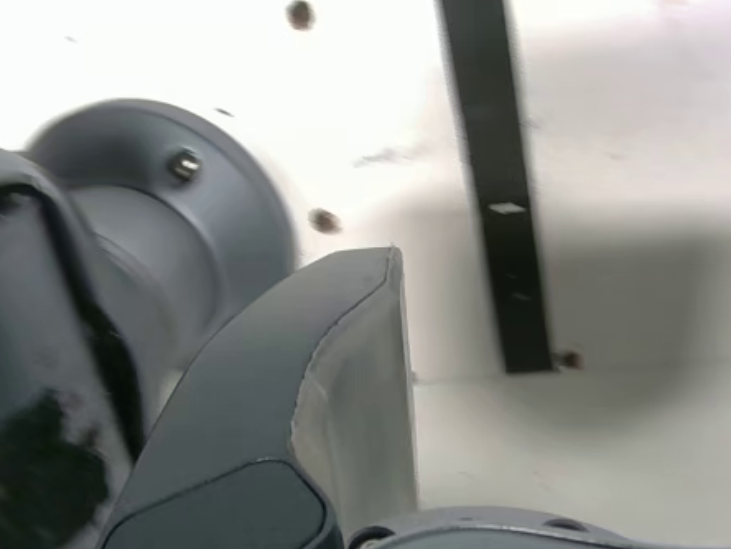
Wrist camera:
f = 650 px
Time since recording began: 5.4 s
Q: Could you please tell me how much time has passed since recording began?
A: 5.4 s
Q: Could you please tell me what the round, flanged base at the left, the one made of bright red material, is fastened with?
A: The flanged base is actually grey rather than red, and a metal screw is visible on it.
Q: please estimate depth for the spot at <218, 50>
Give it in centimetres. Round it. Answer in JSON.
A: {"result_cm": 21}
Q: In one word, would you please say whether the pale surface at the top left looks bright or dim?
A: Bright
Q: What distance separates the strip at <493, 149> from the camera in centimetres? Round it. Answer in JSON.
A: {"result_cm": 20}
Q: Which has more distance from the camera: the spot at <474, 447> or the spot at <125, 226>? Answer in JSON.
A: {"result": "spot at <474, 447>"}
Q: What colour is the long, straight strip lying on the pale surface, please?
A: Black
